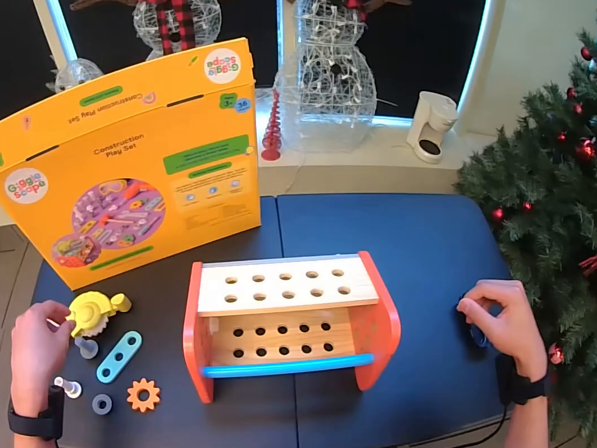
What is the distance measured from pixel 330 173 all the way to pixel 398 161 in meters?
0.299

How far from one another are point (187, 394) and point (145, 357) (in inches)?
3.67

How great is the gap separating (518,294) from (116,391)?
0.575 meters

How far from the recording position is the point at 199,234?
0.595 m

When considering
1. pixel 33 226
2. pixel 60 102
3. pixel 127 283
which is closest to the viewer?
pixel 60 102

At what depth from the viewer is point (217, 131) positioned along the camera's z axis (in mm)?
461

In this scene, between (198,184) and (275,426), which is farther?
(198,184)

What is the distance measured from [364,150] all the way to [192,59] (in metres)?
1.073

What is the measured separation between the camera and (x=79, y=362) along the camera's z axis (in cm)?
44.2

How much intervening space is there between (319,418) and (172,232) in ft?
1.276

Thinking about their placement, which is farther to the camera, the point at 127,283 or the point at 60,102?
the point at 127,283

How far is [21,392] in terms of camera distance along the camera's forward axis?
247 mm

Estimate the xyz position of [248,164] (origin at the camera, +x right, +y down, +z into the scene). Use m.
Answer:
(-0.076, -0.094, 0.531)

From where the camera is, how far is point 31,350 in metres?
0.269

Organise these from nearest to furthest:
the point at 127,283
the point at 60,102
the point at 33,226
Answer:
the point at 60,102
the point at 33,226
the point at 127,283

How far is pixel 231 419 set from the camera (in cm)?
43.3

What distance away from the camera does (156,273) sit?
57.6cm

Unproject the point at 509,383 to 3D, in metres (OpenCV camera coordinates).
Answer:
(0.300, 0.195, 0.368)

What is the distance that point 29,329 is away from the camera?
287mm

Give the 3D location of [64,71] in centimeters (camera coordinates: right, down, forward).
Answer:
(-72.3, -53.7, 86.2)

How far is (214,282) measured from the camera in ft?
1.397

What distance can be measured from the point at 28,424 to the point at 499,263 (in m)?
0.878
